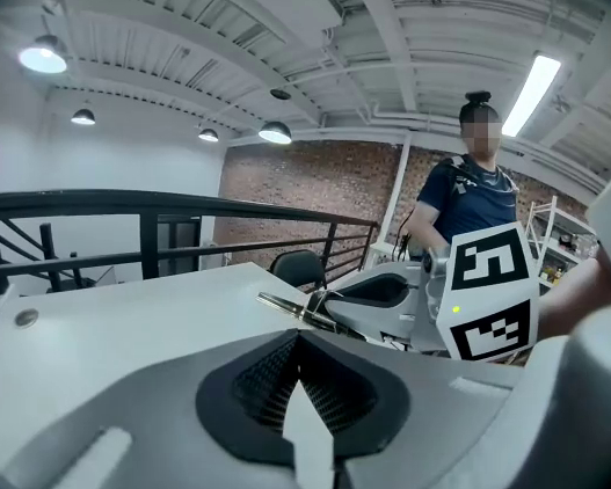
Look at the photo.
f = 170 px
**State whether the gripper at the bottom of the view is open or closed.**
The gripper looks open.

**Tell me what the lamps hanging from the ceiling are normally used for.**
Lighting the room.

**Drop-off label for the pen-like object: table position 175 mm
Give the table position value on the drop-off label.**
175 mm

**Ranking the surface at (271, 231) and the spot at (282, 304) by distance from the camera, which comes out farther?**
The surface at (271, 231).

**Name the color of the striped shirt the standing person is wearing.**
Dark blue, but it isn't striped.

